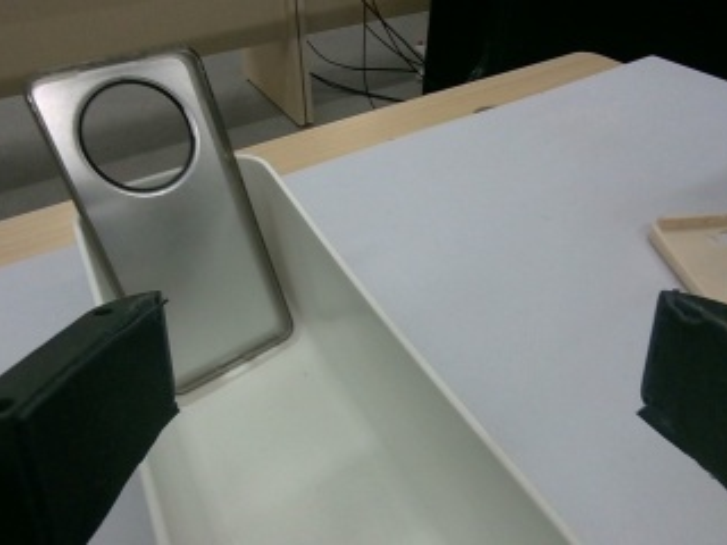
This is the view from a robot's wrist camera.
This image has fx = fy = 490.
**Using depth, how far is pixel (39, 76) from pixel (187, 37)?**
147.4 centimetres

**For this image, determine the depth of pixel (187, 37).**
148.8 centimetres

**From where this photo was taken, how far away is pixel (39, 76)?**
21.2 centimetres

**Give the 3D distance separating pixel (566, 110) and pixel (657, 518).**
41.1 centimetres

